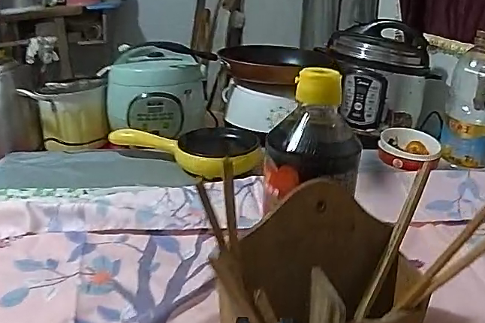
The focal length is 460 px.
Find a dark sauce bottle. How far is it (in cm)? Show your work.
Pixel: (314, 143)
Opposite edges: (266, 140), (359, 140)
Size in pixels = 359 - 266 = 93 px
Physical size ≈ 7.2 cm
Depth = focal length · physical size / size in pixels = 460 · 7.2 / 93 = 35.6 cm
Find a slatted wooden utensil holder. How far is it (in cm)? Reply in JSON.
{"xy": [322, 228], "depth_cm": 34.0}
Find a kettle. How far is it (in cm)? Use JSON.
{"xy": [5, 119], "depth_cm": 88.0}
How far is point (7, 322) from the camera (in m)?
0.44
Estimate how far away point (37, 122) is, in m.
0.93
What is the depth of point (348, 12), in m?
2.13
